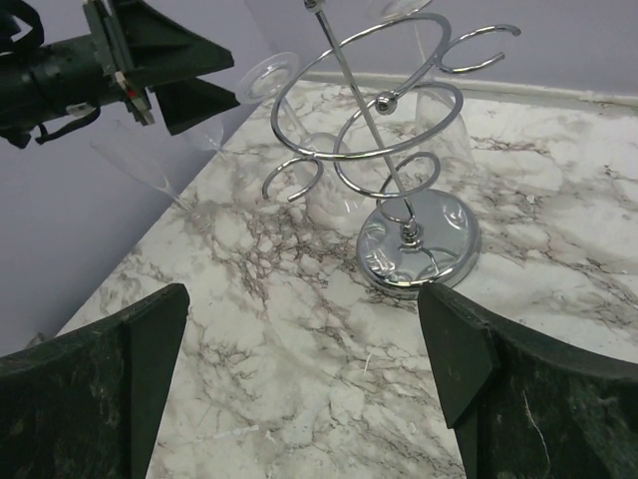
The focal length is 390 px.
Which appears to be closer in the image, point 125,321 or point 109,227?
point 125,321

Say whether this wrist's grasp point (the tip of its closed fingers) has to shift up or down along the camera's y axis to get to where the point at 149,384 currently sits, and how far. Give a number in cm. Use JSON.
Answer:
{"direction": "down", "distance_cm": 2.3}

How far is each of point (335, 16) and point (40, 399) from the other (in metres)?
0.73

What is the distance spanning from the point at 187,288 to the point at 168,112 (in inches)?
12.33

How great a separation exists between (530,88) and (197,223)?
56.4cm

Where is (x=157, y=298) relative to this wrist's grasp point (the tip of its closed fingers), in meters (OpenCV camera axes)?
(-0.045, 0.000, -0.027)

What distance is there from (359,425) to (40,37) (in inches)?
17.45

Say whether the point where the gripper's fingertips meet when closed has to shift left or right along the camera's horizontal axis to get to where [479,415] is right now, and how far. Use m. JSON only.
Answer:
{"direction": "right", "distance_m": 0.046}

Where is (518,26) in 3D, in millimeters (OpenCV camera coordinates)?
(250, -271, 489)

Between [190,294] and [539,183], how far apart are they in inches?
19.76

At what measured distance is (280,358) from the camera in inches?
18.60

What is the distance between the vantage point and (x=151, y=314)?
0.376 feet

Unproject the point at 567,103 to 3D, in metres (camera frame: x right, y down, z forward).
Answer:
(0.316, -0.176, 0.497)

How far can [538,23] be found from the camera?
1.544ft

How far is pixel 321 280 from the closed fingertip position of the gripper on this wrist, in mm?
363

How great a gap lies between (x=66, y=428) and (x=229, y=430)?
41.9cm

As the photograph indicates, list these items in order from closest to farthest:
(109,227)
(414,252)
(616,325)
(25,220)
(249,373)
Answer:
(616,325) → (414,252) → (249,373) → (25,220) → (109,227)

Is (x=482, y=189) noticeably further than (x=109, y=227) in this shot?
No

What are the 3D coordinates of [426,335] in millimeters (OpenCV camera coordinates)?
(38, 34, 140)

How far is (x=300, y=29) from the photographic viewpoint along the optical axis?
2.469 ft

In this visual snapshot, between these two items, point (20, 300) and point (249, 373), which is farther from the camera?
point (20, 300)

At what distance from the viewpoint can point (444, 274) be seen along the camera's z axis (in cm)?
42.1

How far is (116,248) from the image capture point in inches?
30.17

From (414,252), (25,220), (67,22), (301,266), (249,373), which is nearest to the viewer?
(414,252)

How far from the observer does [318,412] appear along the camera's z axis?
16.39 inches

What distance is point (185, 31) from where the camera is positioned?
316 millimetres

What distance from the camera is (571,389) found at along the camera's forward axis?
0.06m
